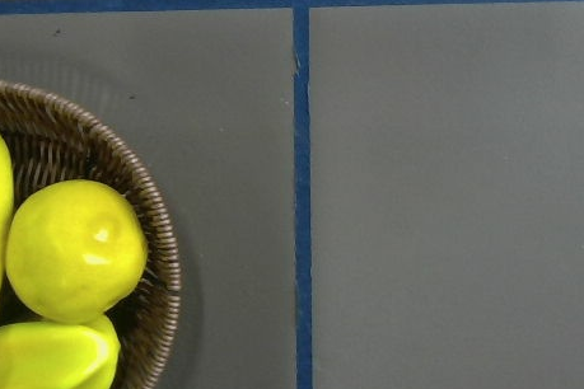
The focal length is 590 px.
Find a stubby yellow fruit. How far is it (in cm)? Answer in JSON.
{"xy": [76, 242], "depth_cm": 30.7}
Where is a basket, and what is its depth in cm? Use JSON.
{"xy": [56, 140], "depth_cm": 36.7}
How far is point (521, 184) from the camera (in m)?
0.362
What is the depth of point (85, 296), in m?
0.307
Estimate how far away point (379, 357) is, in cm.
36.9
